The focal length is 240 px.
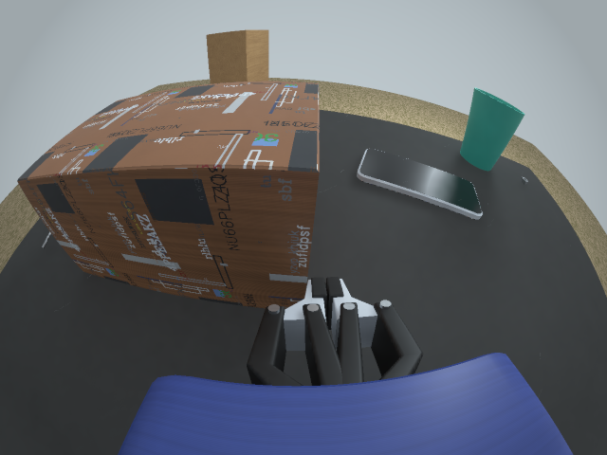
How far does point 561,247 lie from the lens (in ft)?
0.610

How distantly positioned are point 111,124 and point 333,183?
19.7 centimetres

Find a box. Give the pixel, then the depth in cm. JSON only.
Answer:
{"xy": [191, 191], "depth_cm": 7.6}

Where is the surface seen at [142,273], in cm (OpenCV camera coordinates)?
(-10.0, 2.9, 12.3)

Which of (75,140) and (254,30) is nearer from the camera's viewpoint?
(75,140)

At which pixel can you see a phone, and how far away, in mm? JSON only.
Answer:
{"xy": [419, 182], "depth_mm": 232}

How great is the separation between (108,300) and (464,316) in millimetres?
259

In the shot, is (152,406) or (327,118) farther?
(327,118)

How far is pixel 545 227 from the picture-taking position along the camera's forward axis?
0.697ft

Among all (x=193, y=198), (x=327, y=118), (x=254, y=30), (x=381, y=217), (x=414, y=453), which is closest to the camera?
(x=414, y=453)

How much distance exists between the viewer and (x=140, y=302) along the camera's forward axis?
0.435 feet

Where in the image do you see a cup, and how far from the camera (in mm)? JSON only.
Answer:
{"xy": [488, 129], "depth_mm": 246}

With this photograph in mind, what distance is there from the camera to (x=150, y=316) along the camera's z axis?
127 millimetres

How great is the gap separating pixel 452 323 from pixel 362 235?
9.8cm

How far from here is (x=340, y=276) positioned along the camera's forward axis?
0.159 metres

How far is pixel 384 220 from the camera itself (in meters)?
0.200

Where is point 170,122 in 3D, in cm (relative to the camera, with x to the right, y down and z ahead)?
(-6.5, -5.1, 9.6)

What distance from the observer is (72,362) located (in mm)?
90

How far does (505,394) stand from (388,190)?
219 mm

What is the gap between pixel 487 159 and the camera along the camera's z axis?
0.911 feet
